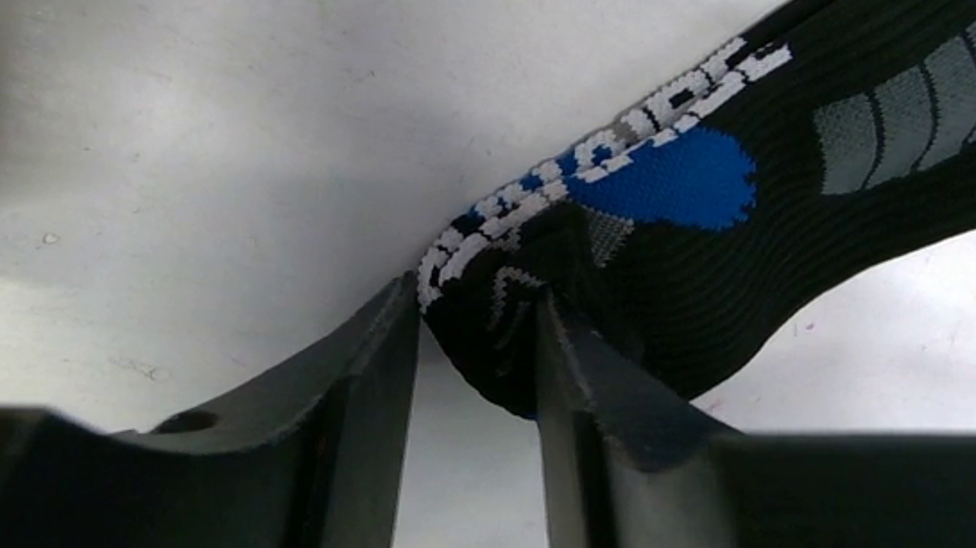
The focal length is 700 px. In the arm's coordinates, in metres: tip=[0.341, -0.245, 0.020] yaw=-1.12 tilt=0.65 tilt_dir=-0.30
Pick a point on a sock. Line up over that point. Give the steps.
Sock: at (869, 126)
Going straight down, the gripper lands at: (474, 295)
Gap right in the picture ≈ 0.099 m
Gap up in the picture ≈ 0.028 m
Picture right, in the arm's axes = (cos(yaw), sin(yaw)) = (cos(-1.12), sin(-1.12)) = (0.436, -0.900)
Picture up, in the arm's axes = (-sin(yaw), cos(yaw)) = (0.900, 0.436)
Move = gap right * picture right + gap up * picture up = 0.099 * (0.436, -0.900) + 0.028 * (0.900, 0.436) = (0.068, -0.077) m
Goal = tip + move = (0.341, -0.245) + (0.068, -0.077) = (0.409, -0.322) m
Length of the move = sqrt(0.068^2 + (-0.077)^2) = 0.103 m
Lined up before the move (within 0.02 m)? 0.103 >= 0.02, so no
